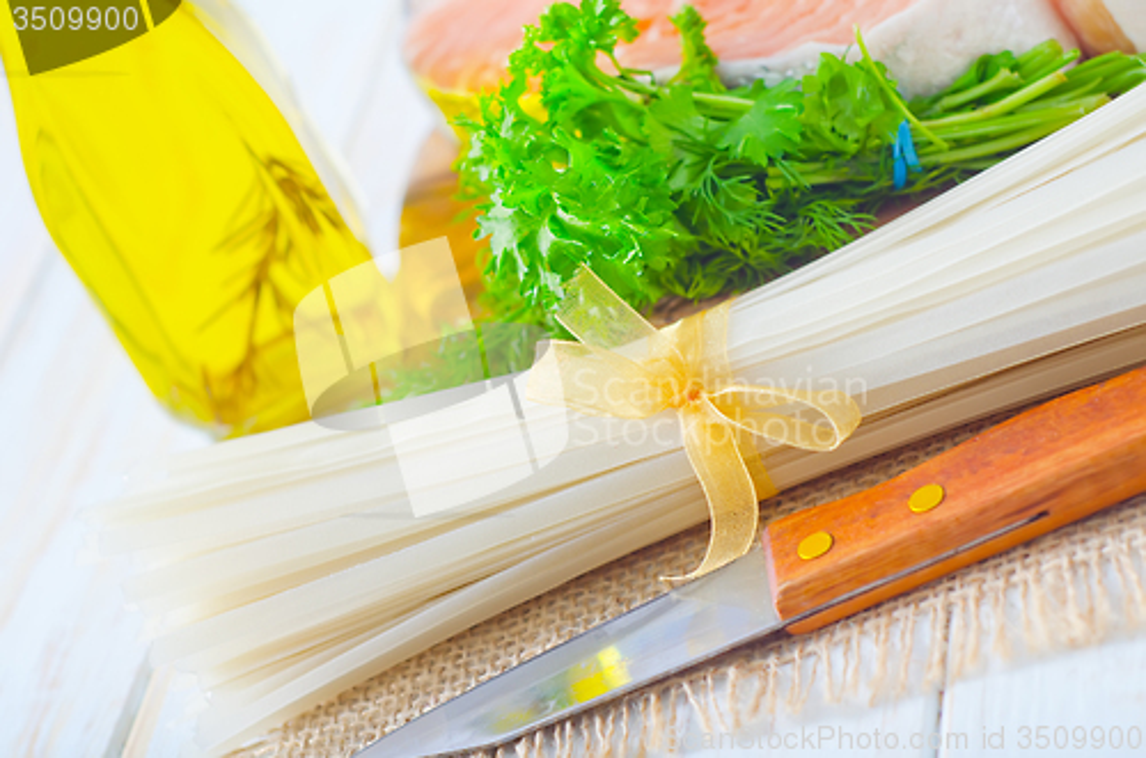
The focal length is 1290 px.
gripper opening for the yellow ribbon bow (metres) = 0.07
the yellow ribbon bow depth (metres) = 0.28
